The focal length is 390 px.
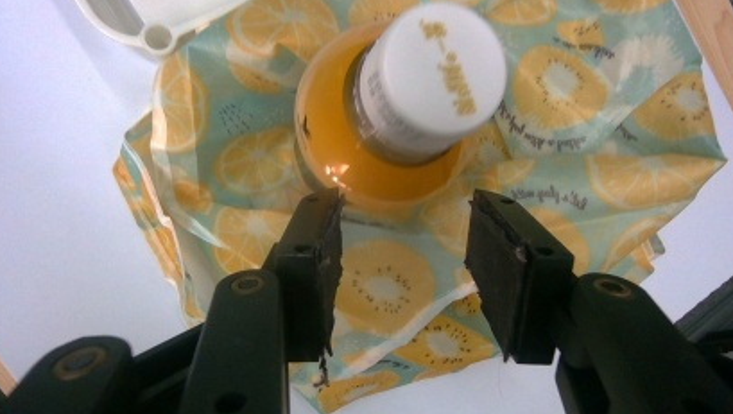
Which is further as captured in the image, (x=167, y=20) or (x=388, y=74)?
(x=167, y=20)

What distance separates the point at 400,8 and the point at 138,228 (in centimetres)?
18.7

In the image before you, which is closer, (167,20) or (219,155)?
(219,155)

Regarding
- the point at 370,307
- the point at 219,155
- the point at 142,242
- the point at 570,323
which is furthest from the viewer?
the point at 142,242

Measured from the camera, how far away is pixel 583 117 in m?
0.19

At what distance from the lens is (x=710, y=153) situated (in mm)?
168

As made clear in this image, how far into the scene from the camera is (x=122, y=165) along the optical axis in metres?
0.21

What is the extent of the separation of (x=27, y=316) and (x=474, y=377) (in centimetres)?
26.9

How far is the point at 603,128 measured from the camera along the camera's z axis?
0.19 m

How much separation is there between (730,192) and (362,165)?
0.35m

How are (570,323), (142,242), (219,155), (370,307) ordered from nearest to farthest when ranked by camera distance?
(570,323)
(370,307)
(219,155)
(142,242)

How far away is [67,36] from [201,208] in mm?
125

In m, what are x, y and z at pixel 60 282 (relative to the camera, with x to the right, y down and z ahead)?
(-0.170, 0.042, 0.215)

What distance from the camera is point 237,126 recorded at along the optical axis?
193 mm

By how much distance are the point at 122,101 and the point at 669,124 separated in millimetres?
288

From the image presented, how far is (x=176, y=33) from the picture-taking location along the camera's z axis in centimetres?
19.0

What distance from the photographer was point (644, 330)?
0.06 meters

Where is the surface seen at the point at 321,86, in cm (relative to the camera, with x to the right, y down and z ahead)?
(-1.3, -3.5, 11.2)

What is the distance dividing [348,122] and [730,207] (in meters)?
0.35

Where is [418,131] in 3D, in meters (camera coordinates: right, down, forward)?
(0.011, -0.016, 0.083)

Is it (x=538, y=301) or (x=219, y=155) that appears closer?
(x=538, y=301)

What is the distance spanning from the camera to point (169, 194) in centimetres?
20.0

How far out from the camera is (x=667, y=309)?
29.3cm
